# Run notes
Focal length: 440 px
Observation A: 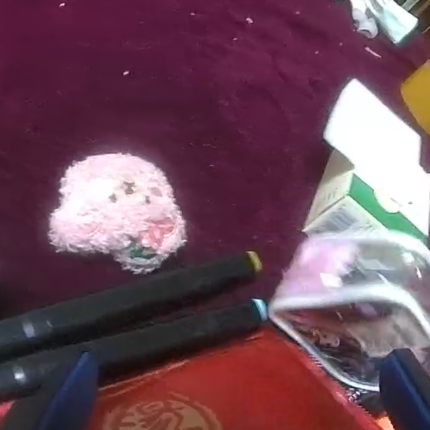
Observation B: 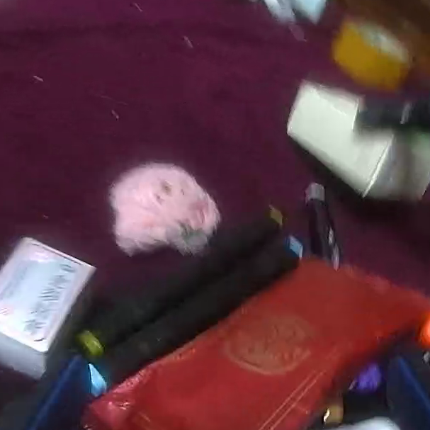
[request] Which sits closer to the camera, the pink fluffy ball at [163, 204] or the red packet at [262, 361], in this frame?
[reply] red packet
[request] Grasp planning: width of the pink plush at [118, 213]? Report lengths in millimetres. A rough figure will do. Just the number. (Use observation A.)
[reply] 59
